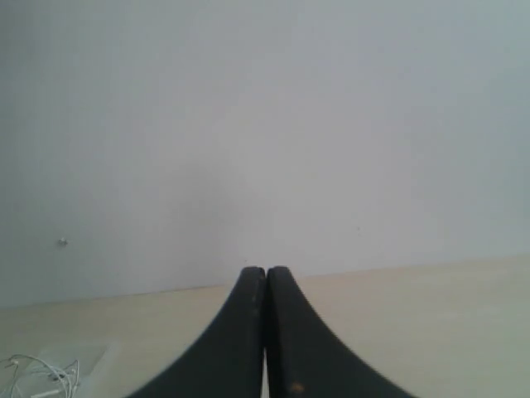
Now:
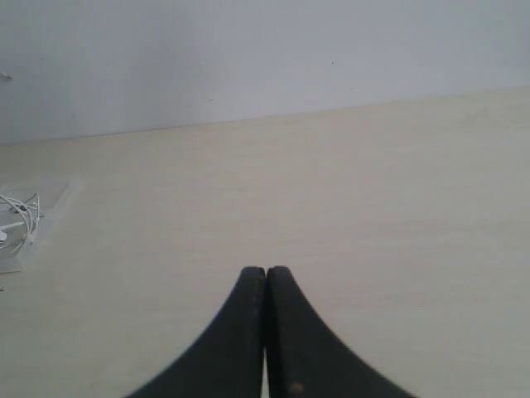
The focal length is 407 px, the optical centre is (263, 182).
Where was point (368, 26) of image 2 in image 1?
[386, 195]
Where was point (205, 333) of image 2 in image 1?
on the gripper
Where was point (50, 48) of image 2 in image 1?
[105, 218]
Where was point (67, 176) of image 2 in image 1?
[105, 339]
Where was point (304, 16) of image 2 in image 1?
[328, 188]
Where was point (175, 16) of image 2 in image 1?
[215, 190]
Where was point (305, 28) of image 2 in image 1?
[329, 198]
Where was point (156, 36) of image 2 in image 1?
[198, 206]
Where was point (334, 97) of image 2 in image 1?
[361, 257]
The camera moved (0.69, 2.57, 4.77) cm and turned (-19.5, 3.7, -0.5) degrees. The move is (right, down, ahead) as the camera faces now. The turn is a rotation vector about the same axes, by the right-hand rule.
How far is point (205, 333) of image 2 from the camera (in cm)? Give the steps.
Same point in image 1: it moves with the camera, so can't triangulate
Estimated depth: about 8.1 cm
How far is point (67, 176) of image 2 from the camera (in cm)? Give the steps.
Same point in image 1: (105, 339)
Lens distortion: small
Without the rotation = (105, 339) rotated by (19.5, -3.7, 0.5) degrees = (85, 194)
Parallax in x = 85 - 67 = 18 px
Pixels from centre = 85 - 263 = -178 px
Depth = (focal length * move right - pixels from centre * move ahead) / parallax = (407 * 0.69 - (-178) * 4.77) / 18 = (280.83 - (-849.06)) / 18 = 1129.89 / 18 = 62.8 cm
